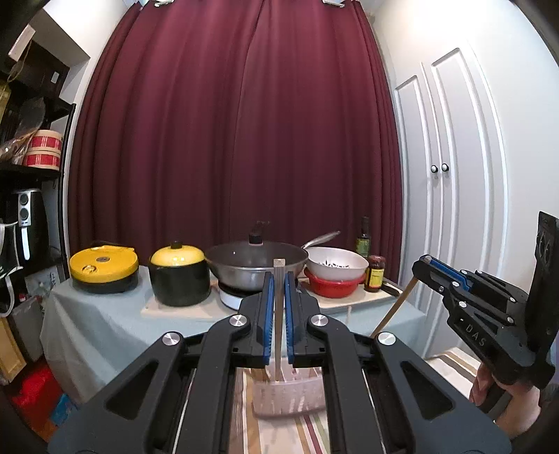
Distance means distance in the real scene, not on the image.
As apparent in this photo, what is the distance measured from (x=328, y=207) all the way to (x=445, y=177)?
0.608 meters

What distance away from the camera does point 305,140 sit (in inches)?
40.00

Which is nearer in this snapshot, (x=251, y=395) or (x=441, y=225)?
(x=251, y=395)

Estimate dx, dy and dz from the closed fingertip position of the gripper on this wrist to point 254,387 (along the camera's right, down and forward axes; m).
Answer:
(-0.044, 0.245, 0.164)

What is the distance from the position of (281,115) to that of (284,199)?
0.423 m

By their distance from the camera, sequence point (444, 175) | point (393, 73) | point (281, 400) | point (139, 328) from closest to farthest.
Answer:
point (281, 400), point (139, 328), point (444, 175), point (393, 73)

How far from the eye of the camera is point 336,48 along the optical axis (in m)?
0.956

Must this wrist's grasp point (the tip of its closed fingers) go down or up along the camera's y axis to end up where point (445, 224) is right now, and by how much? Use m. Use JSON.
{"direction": "up", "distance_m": 0.041}

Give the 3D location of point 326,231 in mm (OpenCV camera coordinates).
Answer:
(244, 25, 1096)

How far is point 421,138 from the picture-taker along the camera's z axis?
84.0cm

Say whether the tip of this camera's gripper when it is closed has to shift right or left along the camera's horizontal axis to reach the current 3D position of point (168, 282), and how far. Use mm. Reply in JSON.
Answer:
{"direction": "left", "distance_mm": 336}

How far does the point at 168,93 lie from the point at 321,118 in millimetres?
825

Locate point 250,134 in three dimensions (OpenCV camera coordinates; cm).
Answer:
(-13.7, -42.5, 93.6)

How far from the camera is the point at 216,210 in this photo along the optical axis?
3.346 ft

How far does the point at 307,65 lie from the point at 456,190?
3.211ft

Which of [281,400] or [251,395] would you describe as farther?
[251,395]

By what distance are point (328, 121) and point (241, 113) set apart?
1.451ft

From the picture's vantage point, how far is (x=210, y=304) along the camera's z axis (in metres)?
0.639

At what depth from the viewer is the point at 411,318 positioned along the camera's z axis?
0.583m

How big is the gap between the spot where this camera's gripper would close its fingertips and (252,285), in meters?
0.459

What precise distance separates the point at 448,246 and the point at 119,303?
4.151 ft

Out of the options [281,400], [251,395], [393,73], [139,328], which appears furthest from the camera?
[393,73]

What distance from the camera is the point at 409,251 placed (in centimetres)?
98.4

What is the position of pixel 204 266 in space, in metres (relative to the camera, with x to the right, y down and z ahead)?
(-0.241, 0.129, 0.653)

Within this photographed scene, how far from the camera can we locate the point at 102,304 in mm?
465

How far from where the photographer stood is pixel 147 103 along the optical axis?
0.811 m
